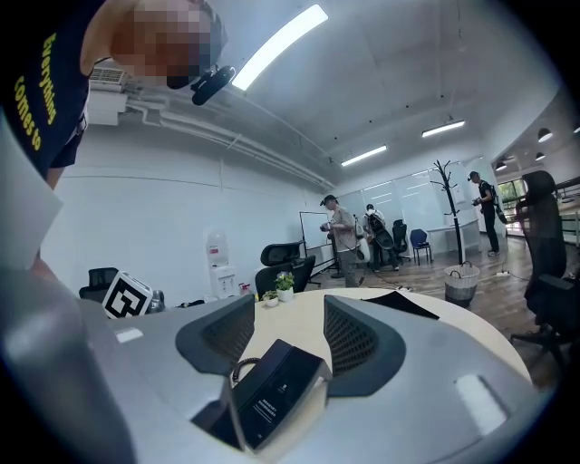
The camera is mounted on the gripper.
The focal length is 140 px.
Measured from the camera, is the surface at (313, 233) farther than the surface at (164, 200)?
Answer:
Yep.
From the camera's point of view, is the surface at (284, 308) or the surface at (411, 268) farther away?
Answer:
I'd go with the surface at (411, 268).
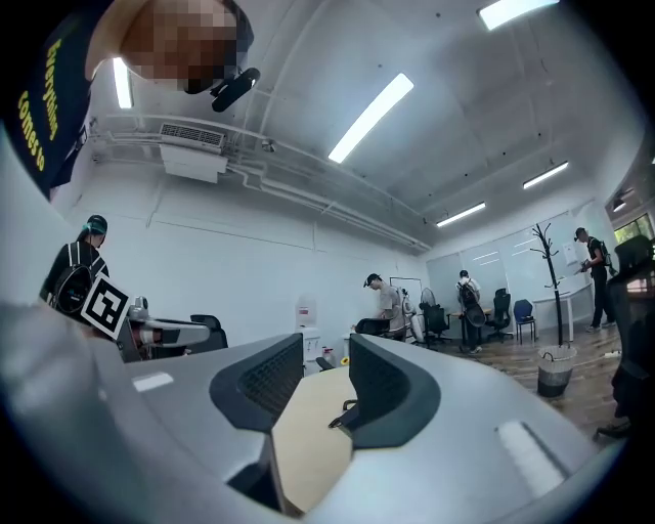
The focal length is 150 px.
Measured from the camera, is the surface at (428, 319) farther than the surface at (224, 195)?
Answer:
Yep.
From the camera's point of view, is the surface at (353, 134) or the surface at (359, 246) farther away?
Answer:
I'd go with the surface at (359, 246).
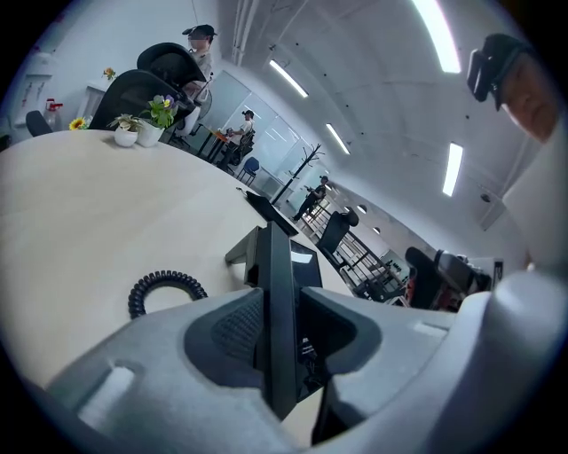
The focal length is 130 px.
Measured from the camera, is the surface at (252, 145) farther than the surface at (236, 215)?
Answer:
Yep.
From the camera's point of view, is the surface at (321, 141) or the surface at (379, 189) farther away?
Answer:
I'd go with the surface at (321, 141).
